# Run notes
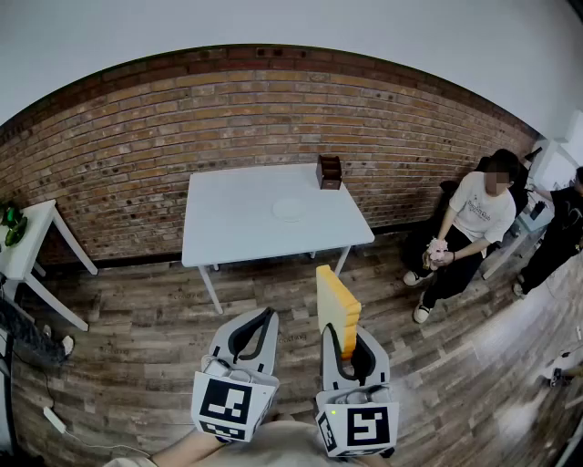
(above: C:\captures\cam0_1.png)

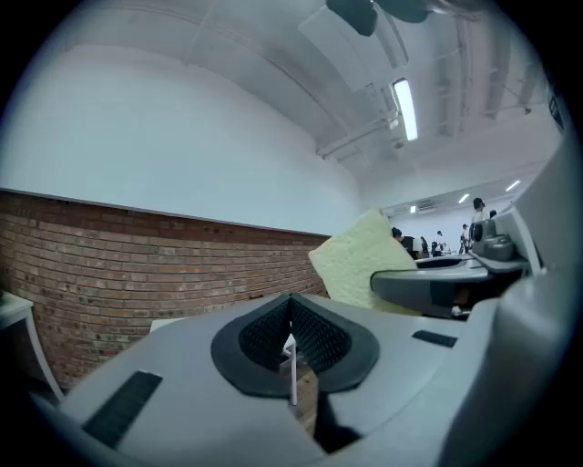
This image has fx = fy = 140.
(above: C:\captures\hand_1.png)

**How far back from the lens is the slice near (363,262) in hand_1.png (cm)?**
14.7 cm

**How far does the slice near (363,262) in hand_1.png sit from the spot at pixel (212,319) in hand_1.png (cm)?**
15.3 cm

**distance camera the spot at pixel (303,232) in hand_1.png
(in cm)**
148.5 cm

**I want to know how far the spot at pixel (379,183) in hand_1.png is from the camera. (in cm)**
297.3 cm

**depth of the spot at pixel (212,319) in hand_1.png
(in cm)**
6.6 cm

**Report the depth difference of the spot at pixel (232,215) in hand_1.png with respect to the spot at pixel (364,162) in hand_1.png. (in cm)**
-181.6 cm

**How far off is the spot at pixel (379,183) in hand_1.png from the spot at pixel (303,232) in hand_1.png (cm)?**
280.6 cm

